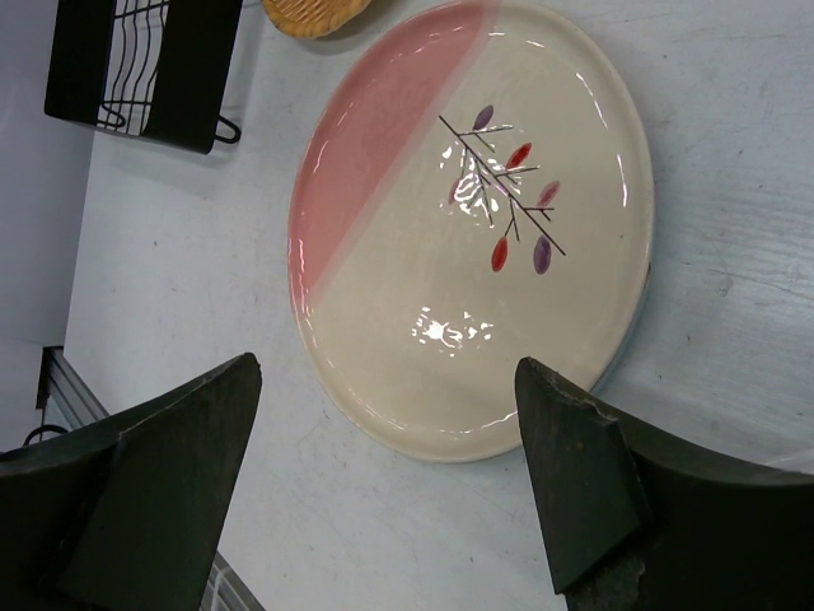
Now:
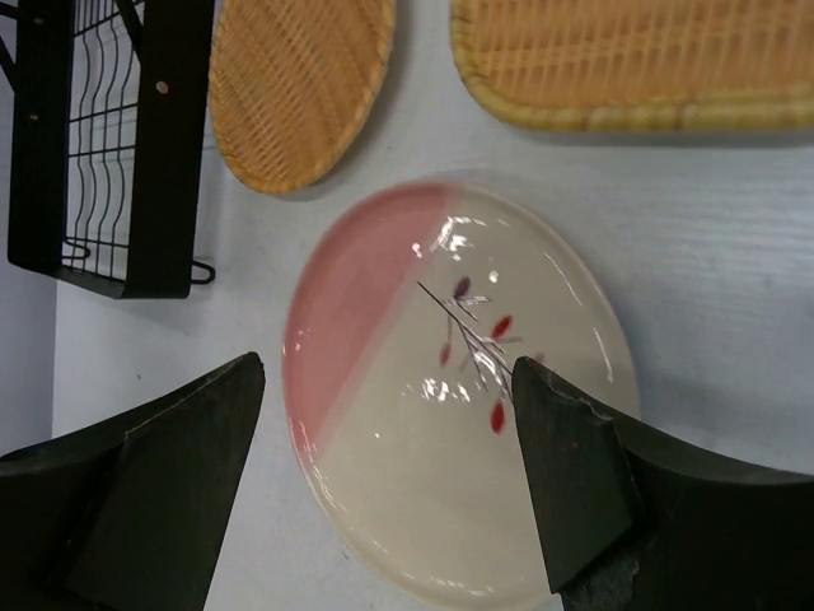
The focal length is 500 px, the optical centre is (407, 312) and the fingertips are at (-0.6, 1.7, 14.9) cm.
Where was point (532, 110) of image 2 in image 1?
out of view
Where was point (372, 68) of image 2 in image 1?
out of view
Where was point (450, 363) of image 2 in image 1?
[459, 199]
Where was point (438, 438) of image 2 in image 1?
[435, 279]
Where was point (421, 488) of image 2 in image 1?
[411, 331]
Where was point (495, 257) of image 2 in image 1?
[524, 81]
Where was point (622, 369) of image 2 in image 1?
[639, 195]
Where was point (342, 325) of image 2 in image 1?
[355, 168]
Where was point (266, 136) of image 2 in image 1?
out of view
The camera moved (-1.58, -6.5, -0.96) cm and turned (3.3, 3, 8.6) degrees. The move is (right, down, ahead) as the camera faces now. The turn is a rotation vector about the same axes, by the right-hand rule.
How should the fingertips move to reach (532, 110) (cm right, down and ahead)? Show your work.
Same point in image 1: out of view, so can't triangulate
Depth by eye: about 20.9 cm
Right of the camera = (x - centre x) * depth / focal length = (532 - 407) * 20.9 / 500 = 5.2 cm
Down from the camera = (y - centre y) * depth / focal length = (110 - 312) * 20.9 / 500 = -8.4 cm
Offset = (right, down, depth) - fingertips = (5.2, -8.4, 20.9) - (-0.6, 1.7, 14.9) = (5.8, -10.1, 6.0) cm
If I closed now, would that point be between the fingertips? no
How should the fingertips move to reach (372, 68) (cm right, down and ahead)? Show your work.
Same point in image 1: out of view, so can't triangulate
Depth by eye: about 26.7 cm
Right of the camera: about -1.9 cm
Down from the camera: about -13.2 cm
Offset = (right, down, depth) - fingertips = (-1.9, -13.2, 26.7) - (-0.6, 1.7, 14.9) = (-1.3, -14.9, 11.8) cm
If I closed now, would that point be between the fingertips? no
